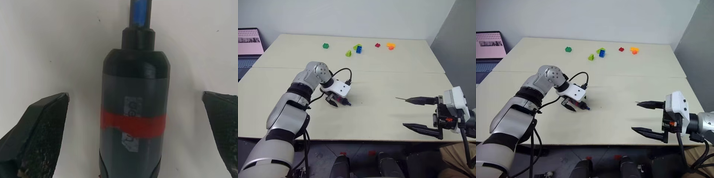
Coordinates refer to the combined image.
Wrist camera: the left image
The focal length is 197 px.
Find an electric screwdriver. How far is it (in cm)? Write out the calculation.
Pixel: (134, 124)
Edges: (102, 95), (167, 98)
Size in pixels = sqrt((167 - 102)**2 + (98 - 95)**2) = 65 px
True size ~ 3.0 cm
Depth = focal length * true size / size in pixels = 197 * 3.0 / 65 = 9.1 cm
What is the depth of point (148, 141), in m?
0.087
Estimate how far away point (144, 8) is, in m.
0.086
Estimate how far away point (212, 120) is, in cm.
9.4
